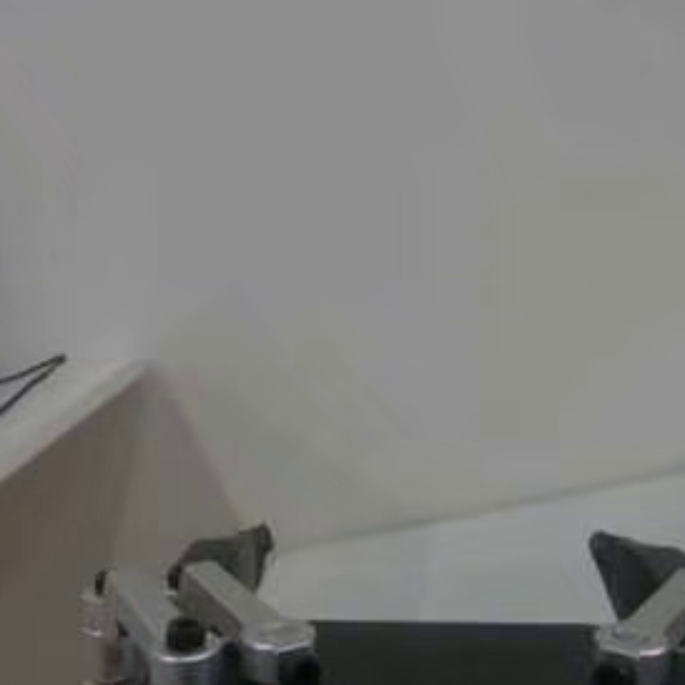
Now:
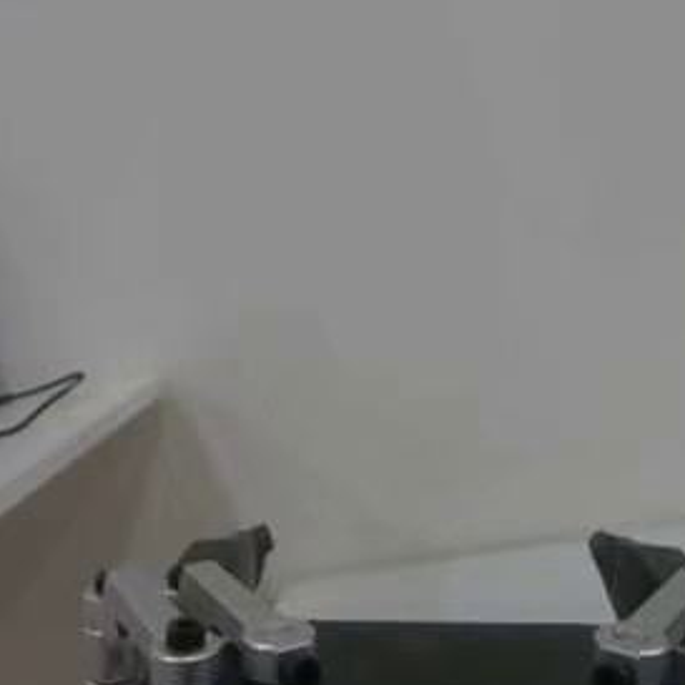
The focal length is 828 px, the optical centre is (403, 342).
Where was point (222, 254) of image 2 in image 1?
[196, 231]
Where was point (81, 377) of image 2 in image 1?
[63, 360]
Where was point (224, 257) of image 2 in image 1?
[199, 234]
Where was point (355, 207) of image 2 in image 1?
[326, 178]
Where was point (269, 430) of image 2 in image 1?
[252, 404]
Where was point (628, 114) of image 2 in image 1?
[592, 74]
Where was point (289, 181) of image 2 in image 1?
[260, 156]
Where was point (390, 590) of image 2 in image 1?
[377, 556]
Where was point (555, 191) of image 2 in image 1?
[523, 154]
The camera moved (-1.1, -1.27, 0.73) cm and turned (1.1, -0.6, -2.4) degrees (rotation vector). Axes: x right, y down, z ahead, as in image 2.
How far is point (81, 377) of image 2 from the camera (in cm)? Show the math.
Same point in image 1: (63, 360)
Lens distortion: small
Without the rotation = (63, 360) rotated by (-1.1, 0.6, 2.4) degrees = (72, 362)
Shift in y = 362 - 377 = -15 px
Pixels from centre = 362 - 342 = 20 px
Depth = (focal length * move down - pixels from centre * move ahead) / shift = (828 * (-1.27) - 20 * 0.73) / (-15) = (-1051.56 - 14.6) / (-15) = -1066.16 / (-15) = 71.1 cm
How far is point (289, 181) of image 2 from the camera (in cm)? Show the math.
Same point in image 1: (260, 156)
Lens distortion: small
Without the rotation = (260, 156) rotated by (-1.1, 0.6, 2.4) degrees = (277, 167)
Shift in y = 167 - 181 = -14 px
Pixels from centre = 167 - 342 = -175 px
Depth = (focal length * move down - pixels from centre * move ahead) / shift = (828 * (-1.27) - (-175) * 0.73) / (-14) = (-1051.56 - (-127.75)) / (-14) = -923.81 / (-14) = 66.0 cm
